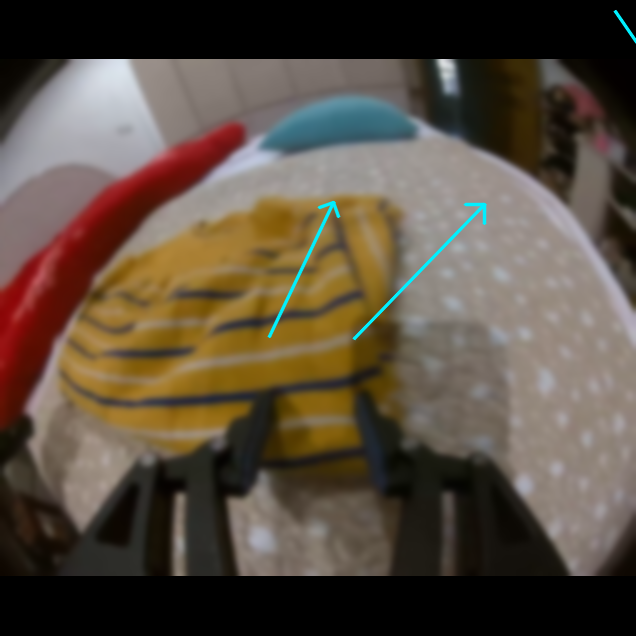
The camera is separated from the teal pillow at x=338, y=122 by four hundred sixty-two millimetres.
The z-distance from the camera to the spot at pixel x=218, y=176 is six hundred forty-one millimetres.
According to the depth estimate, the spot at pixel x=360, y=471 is one hundred one millimetres from the camera.
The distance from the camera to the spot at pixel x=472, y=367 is one hundred twenty-five millimetres.
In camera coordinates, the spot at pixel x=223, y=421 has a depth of one hundred fifteen millimetres.
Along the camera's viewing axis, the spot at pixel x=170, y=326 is one hundred fifty-five millimetres out.
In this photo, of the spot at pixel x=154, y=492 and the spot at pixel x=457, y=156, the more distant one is the spot at pixel x=457, y=156.
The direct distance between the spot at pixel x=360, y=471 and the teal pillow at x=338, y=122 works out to seven hundred eight millimetres.
